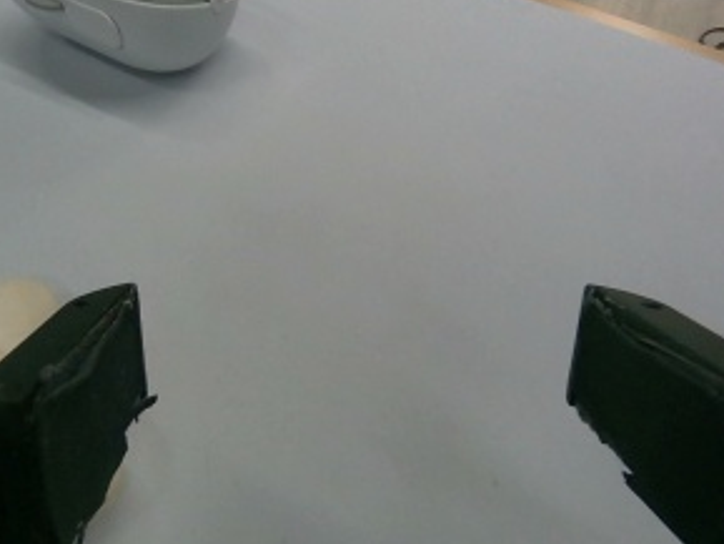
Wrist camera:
Input: For the spot at pixel column 21, row 21 and the dish near column 129, row 21, which is farther from the camera? Reply in plain English.
Output: I'd go with the spot at pixel column 21, row 21.
Input: Is the spot at pixel column 374, row 76 nearer to the camera than the spot at pixel column 324, row 439, or the other way round? Reply in plain English.
Output: The spot at pixel column 324, row 439.
Input: From this vantage point, how far off is the spot at pixel column 261, row 377? (Unit: millimeters) Reply in plain English.
Output: Estimated at 197 millimetres.
Input: Say the depth of the spot at pixel column 474, row 437. (Unit: millimeters) Reply in plain English.
Output: 197 millimetres from the camera.
Input: Please tell me the depth of the spot at pixel column 672, row 199 as seen from the camera. (Unit: millimeters) Reply in plain English.
Output: Estimated at 284 millimetres.
Input: Does the spot at pixel column 194, row 131 sit beyond the 500 millimetres mark from the camera?
Output: no
Input: how far is the spot at pixel column 474, row 437 from the dish near column 129, row 21 in real life
(Unit: millimeters) Reply in plain English.
Output: Approximately 232 millimetres.
Input: what's the real distance the spot at pixel column 194, row 131 to the spot at pixel column 374, row 76
(Unit: millimeters) Reply in plain English.
Output: Just about 110 millimetres.
